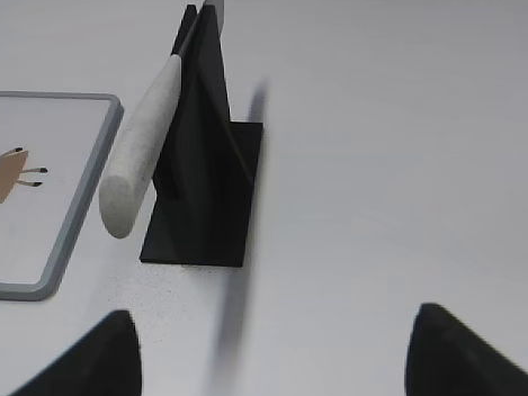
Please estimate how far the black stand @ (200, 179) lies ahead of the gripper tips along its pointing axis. 27.5 centimeters
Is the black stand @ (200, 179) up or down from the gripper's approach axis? Down
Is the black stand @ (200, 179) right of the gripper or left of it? Left
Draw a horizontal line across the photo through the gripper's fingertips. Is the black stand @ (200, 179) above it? Yes
